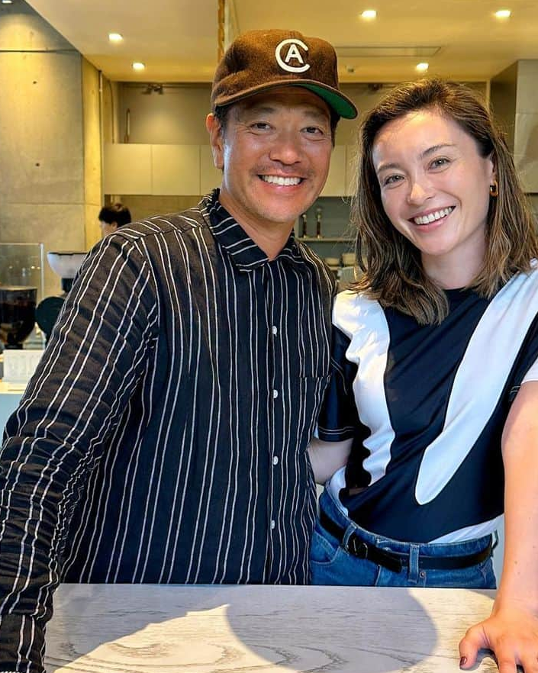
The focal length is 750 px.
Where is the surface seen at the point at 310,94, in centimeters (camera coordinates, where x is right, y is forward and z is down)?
(7, 132, -43)

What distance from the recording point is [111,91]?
24.3 feet

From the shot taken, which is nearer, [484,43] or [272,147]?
[272,147]

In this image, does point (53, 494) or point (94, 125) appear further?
point (94, 125)

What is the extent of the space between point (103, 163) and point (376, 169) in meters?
6.28

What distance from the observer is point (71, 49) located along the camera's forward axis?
20.9 ft

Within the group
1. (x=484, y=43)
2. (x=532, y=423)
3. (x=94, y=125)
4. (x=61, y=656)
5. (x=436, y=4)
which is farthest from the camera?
(x=94, y=125)

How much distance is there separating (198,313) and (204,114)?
6.76 m

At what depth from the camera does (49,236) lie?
6615mm

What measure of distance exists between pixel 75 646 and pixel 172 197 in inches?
280

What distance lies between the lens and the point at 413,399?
129 centimetres

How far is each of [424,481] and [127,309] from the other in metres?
0.57

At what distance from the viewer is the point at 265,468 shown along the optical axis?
1.27 m

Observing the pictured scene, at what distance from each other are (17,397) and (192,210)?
1192mm

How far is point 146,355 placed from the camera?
3.88 ft

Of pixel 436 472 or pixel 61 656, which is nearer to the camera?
pixel 61 656

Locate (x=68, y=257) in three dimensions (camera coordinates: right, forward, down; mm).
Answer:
(-786, 2911, -310)

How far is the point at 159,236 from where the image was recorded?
48.9 inches

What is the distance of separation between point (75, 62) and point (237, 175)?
18.8 feet

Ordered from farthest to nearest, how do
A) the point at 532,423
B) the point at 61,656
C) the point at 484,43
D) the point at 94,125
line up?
the point at 94,125, the point at 484,43, the point at 532,423, the point at 61,656

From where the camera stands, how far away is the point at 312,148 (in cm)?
133

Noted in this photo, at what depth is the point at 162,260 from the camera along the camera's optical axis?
1.21 m

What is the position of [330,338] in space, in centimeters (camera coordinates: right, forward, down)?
(11, 141, 0)
